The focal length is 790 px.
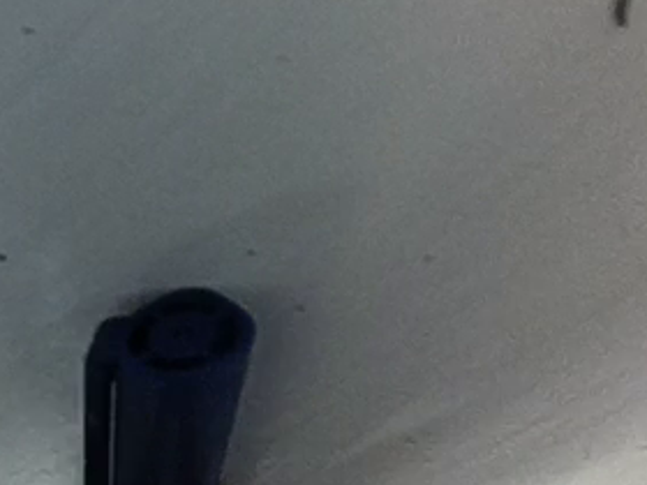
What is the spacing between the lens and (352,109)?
6.6 cm

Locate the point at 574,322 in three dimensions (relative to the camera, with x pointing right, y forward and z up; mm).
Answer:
(27, 81, -9)

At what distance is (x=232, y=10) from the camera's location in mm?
60

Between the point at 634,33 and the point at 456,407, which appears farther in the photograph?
the point at 456,407

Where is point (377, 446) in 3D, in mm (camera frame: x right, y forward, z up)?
(7, 91, -24)

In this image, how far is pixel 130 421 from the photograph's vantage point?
78mm

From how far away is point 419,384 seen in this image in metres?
0.09

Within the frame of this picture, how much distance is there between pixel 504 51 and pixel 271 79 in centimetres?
2.0

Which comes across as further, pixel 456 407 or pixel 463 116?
pixel 456 407

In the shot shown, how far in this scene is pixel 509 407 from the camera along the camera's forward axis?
0.09 meters

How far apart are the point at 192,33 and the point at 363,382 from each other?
0.139 feet

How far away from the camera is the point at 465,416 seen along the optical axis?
0.291 ft

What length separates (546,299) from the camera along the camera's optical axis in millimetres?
79

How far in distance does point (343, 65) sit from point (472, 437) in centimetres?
4.9

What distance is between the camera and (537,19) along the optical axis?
62mm

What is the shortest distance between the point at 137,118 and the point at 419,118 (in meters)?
0.02

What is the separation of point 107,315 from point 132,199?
15mm

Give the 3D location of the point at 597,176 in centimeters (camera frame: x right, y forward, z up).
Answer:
(2.6, 7.1, 0.6)

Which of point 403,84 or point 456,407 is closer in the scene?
point 403,84

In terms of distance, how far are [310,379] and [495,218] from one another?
2.7 cm

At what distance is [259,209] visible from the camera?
0.07 meters
